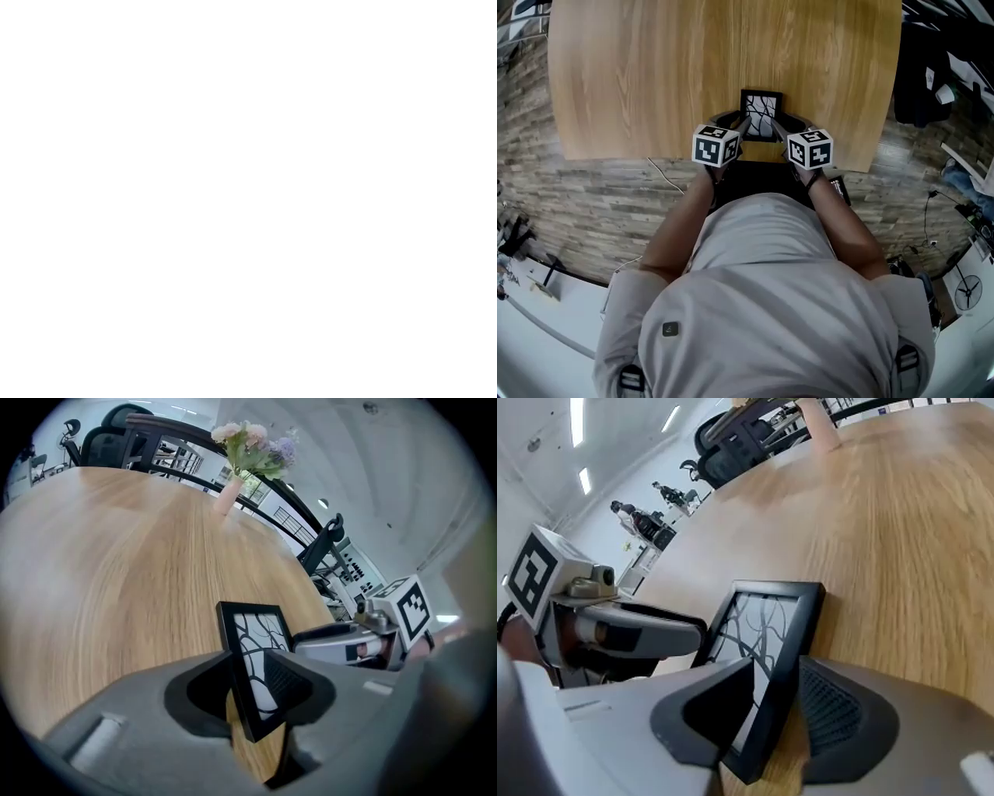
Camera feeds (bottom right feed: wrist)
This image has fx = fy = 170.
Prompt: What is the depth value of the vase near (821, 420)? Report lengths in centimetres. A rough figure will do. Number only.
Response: 21

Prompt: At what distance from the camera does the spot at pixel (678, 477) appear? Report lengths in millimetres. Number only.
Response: 4779

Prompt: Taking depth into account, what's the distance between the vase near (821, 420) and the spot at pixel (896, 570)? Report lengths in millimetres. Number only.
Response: 360

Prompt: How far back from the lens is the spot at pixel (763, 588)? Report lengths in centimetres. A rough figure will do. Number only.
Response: 17

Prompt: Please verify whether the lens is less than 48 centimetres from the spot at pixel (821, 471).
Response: Yes

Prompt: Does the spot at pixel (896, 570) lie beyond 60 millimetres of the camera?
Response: Yes

